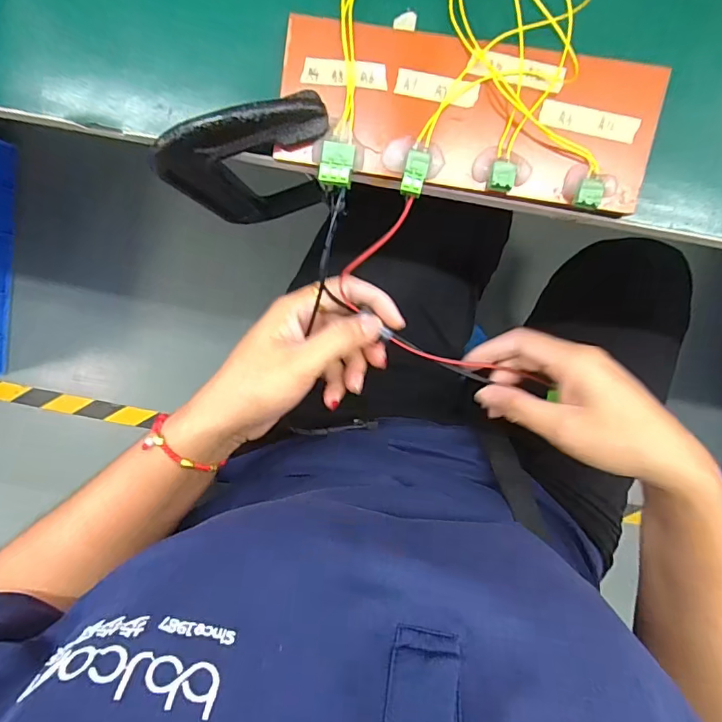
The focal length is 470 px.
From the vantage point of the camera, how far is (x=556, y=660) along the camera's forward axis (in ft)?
0.60

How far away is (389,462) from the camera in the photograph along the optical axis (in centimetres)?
35.1

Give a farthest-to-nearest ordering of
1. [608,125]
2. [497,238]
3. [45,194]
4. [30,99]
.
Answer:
1. [45,194]
2. [497,238]
3. [30,99]
4. [608,125]

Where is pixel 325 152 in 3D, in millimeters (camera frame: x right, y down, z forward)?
(-19, -110, 248)

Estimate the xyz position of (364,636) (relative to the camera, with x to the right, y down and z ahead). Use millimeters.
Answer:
(1, 107, 182)

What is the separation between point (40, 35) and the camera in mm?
363

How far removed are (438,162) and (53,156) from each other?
1016 mm

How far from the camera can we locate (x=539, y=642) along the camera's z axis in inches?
7.36

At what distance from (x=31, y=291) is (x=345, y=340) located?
3.429 feet

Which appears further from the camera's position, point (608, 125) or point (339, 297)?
point (339, 297)

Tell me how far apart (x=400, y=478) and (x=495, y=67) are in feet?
0.83

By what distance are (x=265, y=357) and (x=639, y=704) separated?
23.8cm

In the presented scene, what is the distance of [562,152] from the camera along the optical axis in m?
0.25

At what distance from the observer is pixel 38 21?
0.36 m

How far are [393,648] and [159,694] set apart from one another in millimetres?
85

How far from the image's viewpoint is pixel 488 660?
0.18 meters

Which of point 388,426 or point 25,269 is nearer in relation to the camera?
point 388,426

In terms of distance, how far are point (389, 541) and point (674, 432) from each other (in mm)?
195

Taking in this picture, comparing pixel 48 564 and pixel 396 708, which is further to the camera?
pixel 48 564

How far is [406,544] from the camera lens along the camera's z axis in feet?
0.71

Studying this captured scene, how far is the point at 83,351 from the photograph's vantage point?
1055 mm

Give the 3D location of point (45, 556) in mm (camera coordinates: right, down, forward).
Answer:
(-201, 124, 298)

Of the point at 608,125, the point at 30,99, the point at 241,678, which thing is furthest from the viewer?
the point at 30,99
